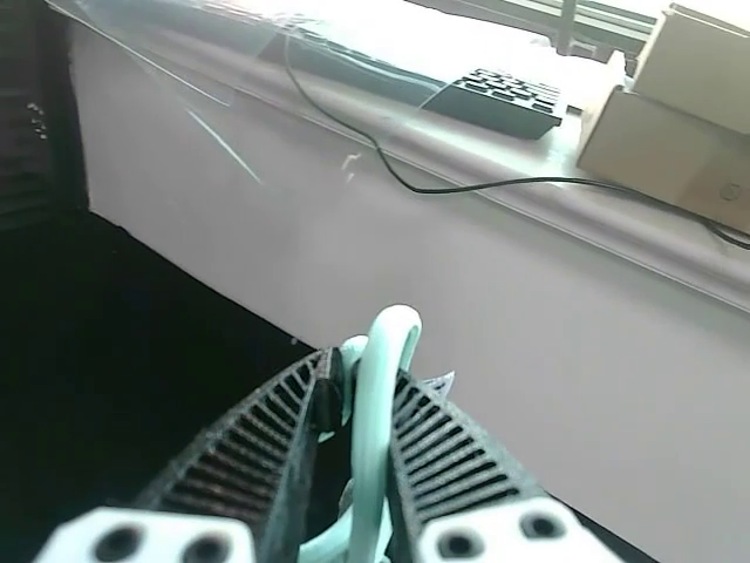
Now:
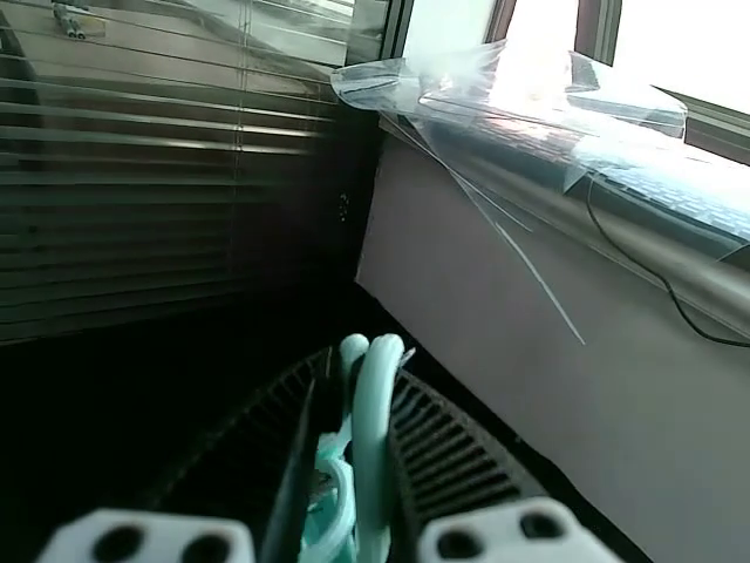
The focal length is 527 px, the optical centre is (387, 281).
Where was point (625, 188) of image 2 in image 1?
[324, 42]
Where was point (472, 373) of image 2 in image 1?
[239, 284]
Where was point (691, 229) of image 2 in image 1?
[392, 78]
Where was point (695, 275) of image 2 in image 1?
[399, 127]
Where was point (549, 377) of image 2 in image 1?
[307, 269]
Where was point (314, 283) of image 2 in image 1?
[34, 223]
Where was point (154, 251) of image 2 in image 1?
out of view
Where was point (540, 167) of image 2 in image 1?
[228, 28]
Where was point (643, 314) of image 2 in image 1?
[372, 182]
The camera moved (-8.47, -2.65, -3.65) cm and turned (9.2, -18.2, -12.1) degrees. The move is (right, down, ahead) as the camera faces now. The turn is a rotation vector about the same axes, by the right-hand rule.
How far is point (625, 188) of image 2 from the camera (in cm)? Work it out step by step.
In image 1: (324, 42)
Lens distortion: small
Corrected for the turn = (324, 42) rotated by (-9.2, 18.2, 12.1) degrees = (533, 143)
Disparity in x = 533 − 625 = -92 px
Pixels from centre = 533 − 387 = 146 px
Depth = (focal length × move right − pixels from centre × move ahead) / disparity = (527 × (-8.47) − 146 × (-3.65)) / (-92) = (-4463.69 − (-532.9)) / (-92) = -3930.79 / (-92) = 42.7 cm
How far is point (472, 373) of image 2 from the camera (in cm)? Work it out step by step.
In image 1: (239, 284)
Lens distortion: small
Corrected for the turn = (239, 284) rotated by (-9.2, 18.2, 12.1) degrees = (402, 355)
Disparity in x = 402 − 472 = -70 px
Pixels from centre = 402 − 387 = 15 px
Depth = (focal length × move right − pixels from centre × move ahead) / disparity = (527 × (-8.47) − 15 × (-3.65)) / (-70) = (-4463.69 − (-54.75)) / (-70) = -4408.94 / (-70) = 63.0 cm
